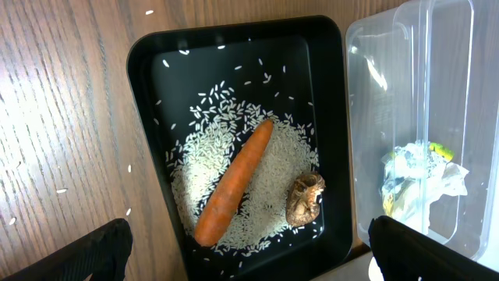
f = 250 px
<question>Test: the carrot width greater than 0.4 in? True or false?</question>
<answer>true</answer>
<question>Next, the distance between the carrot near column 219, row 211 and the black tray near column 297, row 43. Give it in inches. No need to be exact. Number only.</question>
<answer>7</answer>
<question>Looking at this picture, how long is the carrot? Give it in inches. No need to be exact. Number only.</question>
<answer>5</answer>
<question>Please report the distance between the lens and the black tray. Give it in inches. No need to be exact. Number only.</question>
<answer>10</answer>
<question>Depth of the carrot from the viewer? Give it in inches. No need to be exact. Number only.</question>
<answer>9</answer>
